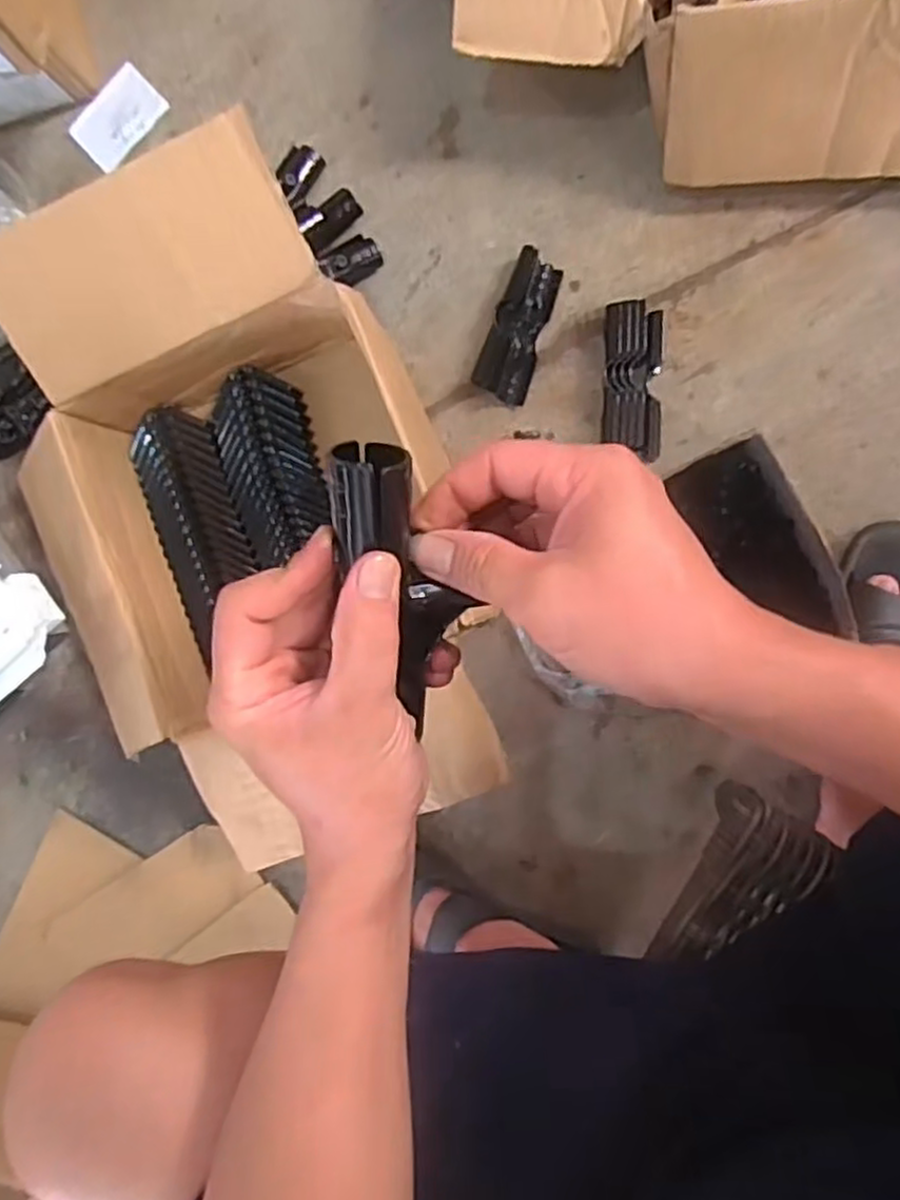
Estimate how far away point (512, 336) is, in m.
0.709
